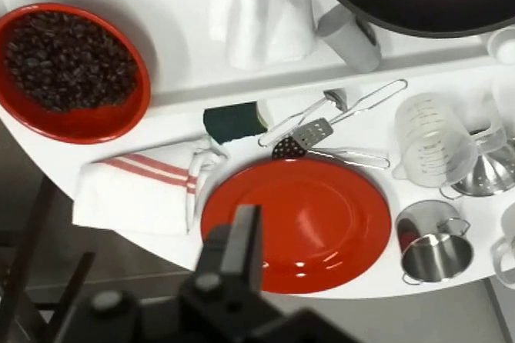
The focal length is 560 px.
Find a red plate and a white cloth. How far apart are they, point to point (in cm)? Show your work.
Red plate: pixel (325, 209), depth ≈ 74.5 cm
White cloth: pixel (140, 186), depth ≈ 69.6 cm
Offset across the image ≈ 23.1 cm
Depth offset = 74.5 - 69.6 = 4.9 cm
Distance = √(offset across the image² + depth offset²) = √(23.1² + 4.9²) = 23.6 cm
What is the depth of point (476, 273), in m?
0.838
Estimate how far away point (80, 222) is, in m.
0.729
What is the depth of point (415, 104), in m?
0.641
